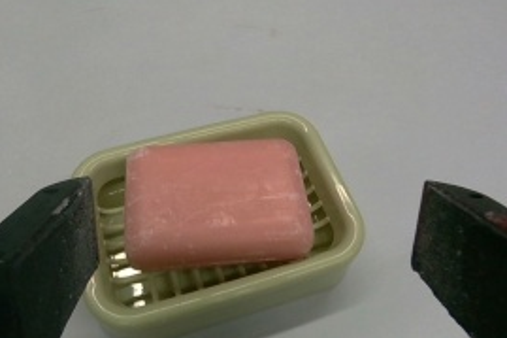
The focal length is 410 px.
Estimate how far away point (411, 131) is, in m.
0.244
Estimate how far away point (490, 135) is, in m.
0.244
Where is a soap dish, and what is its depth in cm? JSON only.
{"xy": [149, 306], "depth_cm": 16.0}
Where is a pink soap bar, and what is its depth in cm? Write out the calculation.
Pixel: (215, 193)
Edges: (124, 209), (305, 198)
Size in the image = √((305 − 124)² + (209 − 198)²) = 181 px
Actual size ≈ 7.4 cm
Distance = focal length × actual size ÷ size in the image = 410 × 7.4 ÷ 181 = 16.8 cm
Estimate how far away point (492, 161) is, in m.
0.234
